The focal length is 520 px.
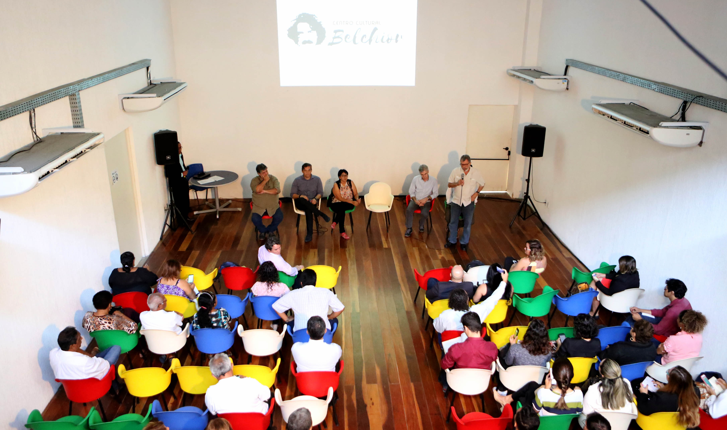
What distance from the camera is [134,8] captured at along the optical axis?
24.9 feet

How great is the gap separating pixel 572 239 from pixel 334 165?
15.3 ft

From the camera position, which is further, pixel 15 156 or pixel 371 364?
pixel 371 364

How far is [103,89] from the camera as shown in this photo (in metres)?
6.35

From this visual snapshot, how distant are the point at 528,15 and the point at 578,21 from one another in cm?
179

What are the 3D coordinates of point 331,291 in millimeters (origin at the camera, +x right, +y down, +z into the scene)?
(-355, 847, 5789)

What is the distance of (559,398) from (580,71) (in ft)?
18.1

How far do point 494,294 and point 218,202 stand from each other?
583 centimetres

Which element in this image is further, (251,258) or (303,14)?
(303,14)

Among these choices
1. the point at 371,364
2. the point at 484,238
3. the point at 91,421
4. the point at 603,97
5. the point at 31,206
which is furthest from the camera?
the point at 484,238

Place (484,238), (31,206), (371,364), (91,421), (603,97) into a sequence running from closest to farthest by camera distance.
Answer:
1. (91,421)
2. (31,206)
3. (371,364)
4. (603,97)
5. (484,238)

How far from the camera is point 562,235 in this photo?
8664mm

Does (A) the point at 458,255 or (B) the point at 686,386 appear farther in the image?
(A) the point at 458,255

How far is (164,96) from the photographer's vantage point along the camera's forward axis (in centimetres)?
730

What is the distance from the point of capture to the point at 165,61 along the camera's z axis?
356 inches

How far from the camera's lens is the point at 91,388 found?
177 inches

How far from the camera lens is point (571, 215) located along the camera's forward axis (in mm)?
8273

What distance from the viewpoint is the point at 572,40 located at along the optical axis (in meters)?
8.27

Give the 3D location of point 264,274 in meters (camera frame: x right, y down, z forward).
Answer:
(-1.07, 0.64, 5.64)

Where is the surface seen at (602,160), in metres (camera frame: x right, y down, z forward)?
(3.31, -0.75, 7.24)

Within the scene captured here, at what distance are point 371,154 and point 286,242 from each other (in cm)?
286

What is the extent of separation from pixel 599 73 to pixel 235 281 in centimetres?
569

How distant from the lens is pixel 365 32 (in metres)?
9.77
